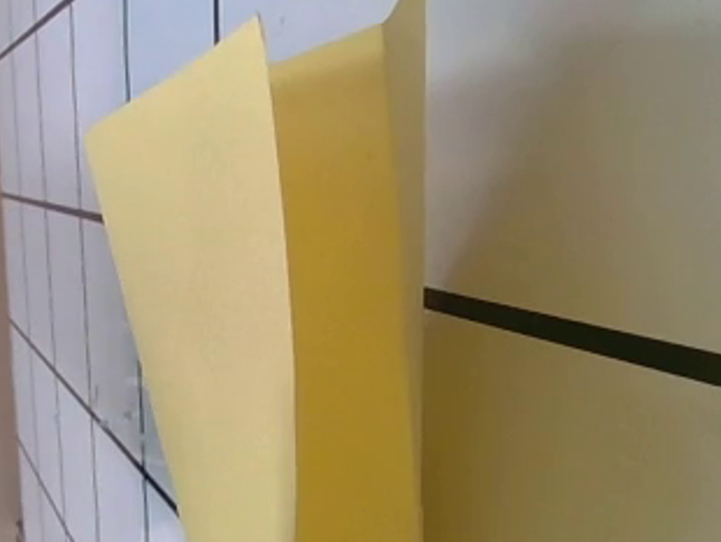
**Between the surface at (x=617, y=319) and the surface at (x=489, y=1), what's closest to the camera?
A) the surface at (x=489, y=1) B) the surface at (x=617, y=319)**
B) the surface at (x=617, y=319)

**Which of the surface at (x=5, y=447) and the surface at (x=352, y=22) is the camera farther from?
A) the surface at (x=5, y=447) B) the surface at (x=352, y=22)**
A) the surface at (x=5, y=447)

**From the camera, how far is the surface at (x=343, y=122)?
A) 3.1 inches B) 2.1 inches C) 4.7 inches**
C) 4.7 inches

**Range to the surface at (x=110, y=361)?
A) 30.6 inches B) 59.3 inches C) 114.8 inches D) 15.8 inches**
D) 15.8 inches

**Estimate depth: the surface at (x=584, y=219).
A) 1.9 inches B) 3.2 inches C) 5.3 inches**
C) 5.3 inches

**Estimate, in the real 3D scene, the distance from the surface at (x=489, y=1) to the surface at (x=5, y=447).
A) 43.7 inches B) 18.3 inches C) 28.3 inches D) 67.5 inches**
C) 28.3 inches

